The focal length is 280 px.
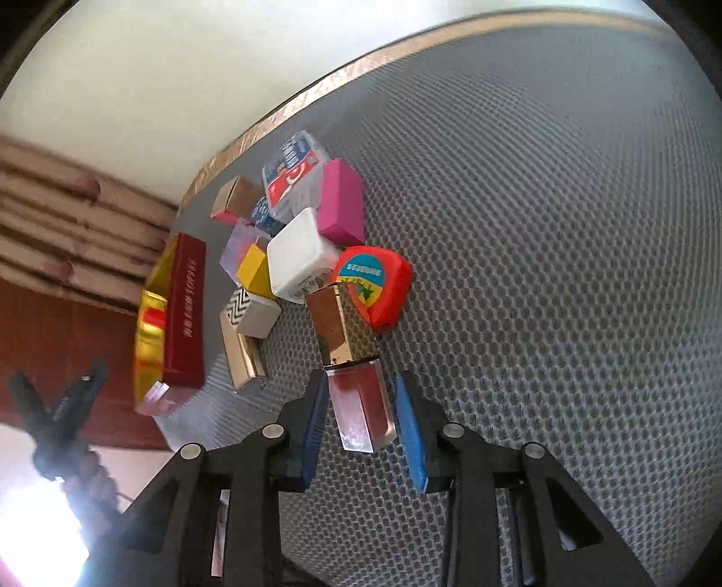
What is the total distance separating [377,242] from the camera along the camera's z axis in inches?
7.25

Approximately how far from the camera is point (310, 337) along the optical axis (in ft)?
0.648

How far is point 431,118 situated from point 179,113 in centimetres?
57.7

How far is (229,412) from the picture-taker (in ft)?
0.793

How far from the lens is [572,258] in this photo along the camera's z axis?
10.8cm

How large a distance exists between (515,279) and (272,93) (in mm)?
528

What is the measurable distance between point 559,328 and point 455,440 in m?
0.084

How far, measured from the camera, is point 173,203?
2.629 feet

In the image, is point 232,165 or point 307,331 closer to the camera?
point 307,331

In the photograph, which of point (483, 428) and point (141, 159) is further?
point (141, 159)

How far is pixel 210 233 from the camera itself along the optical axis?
0.378 metres

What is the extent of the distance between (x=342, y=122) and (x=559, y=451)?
0.322 meters

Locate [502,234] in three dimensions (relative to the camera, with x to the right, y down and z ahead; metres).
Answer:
(0.079, -0.040, 0.133)

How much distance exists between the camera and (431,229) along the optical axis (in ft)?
0.530

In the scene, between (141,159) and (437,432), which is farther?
(141,159)

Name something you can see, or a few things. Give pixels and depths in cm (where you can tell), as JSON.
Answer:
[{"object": "yellow block", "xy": [252, 270]}, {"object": "white charger", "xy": [299, 253], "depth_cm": 18.0}, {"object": "lip gloss bottle", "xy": [356, 397], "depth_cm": 13.2}, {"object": "gold case", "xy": [241, 356]}, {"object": "zigzag-patterned box", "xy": [251, 311], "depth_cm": 21.6}, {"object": "orange tape measure", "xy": [378, 285], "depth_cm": 15.5}]

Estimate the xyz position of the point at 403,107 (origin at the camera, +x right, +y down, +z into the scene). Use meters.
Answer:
(0.041, -0.179, 0.198)

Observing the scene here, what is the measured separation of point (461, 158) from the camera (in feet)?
0.512
